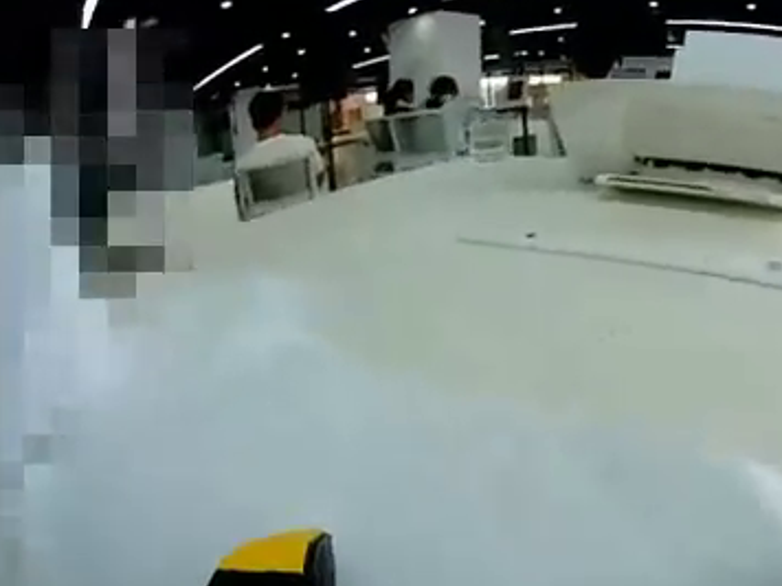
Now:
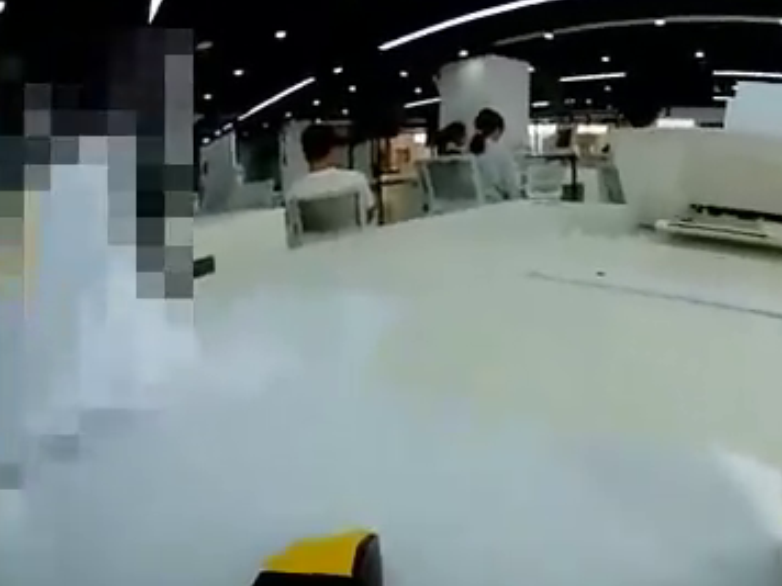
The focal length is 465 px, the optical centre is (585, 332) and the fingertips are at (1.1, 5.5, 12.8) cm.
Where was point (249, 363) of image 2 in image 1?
[199, 350]
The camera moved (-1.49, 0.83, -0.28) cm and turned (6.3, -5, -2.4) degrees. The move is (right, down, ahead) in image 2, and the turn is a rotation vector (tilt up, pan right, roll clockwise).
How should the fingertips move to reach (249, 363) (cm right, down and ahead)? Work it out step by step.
Same point in image 1: (199, 350)
Lens distortion: too large to triangulate
Depth ≈ 22.7 cm
Right of the camera ≈ -20.4 cm
Down from the camera ≈ 1.8 cm
From the fingertips = (right, down, depth) - fingertips = (-20.4, 1.8, 22.7) - (1.1, 5.5, 12.8) = (-21.5, -3.7, 9.9) cm
If I closed now, would that point be between the fingertips? no
